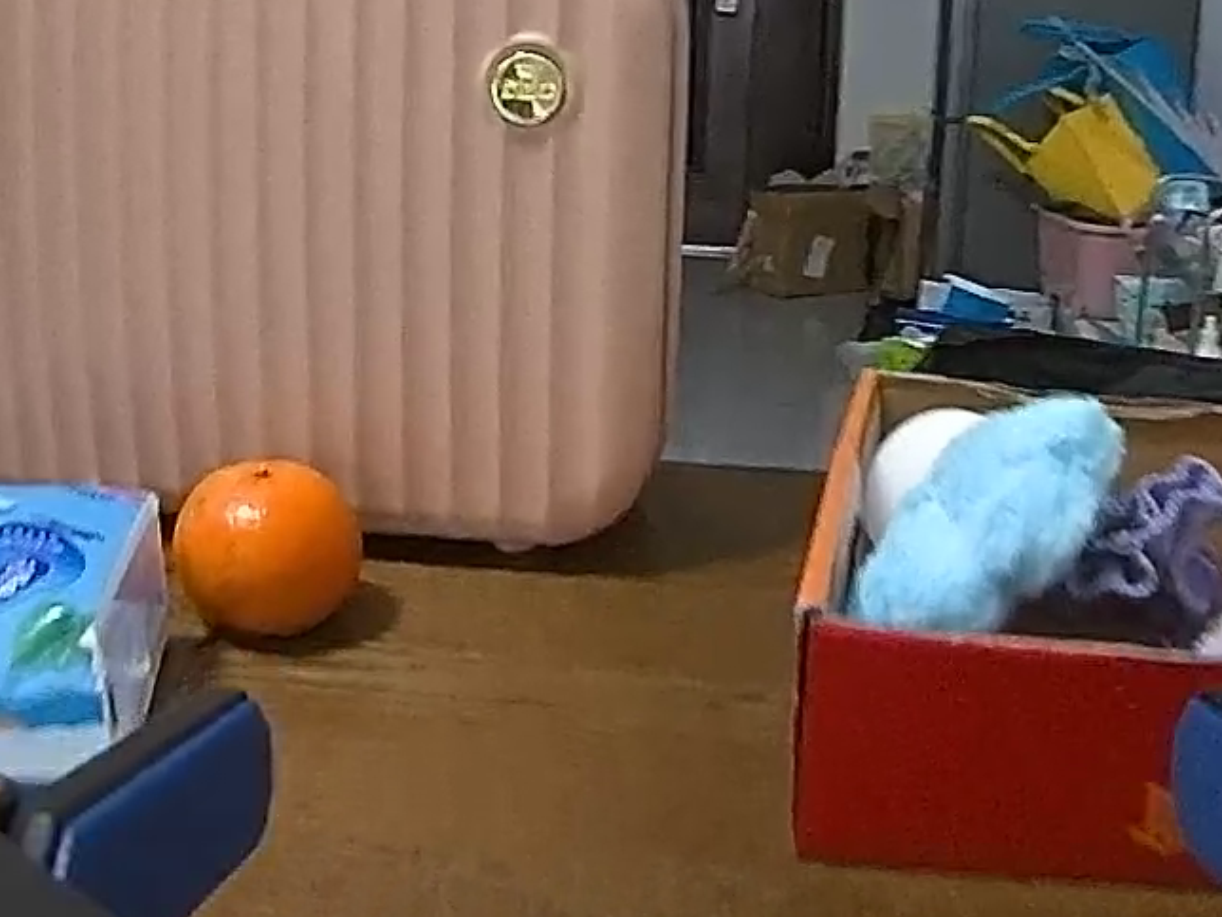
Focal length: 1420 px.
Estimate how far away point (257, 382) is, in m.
0.497
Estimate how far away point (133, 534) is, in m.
0.392
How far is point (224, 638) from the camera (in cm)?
44.5
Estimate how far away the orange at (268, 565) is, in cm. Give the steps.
Physical size ≈ 5.9 cm
Edge pixels: (251, 461), (281, 639)
Size in the image = √((281 - 251)² + (639 - 461)²) = 181 px
Depth = focal length × physical size / size in the image = 1420 × 5.9 / 181 = 46.3 cm
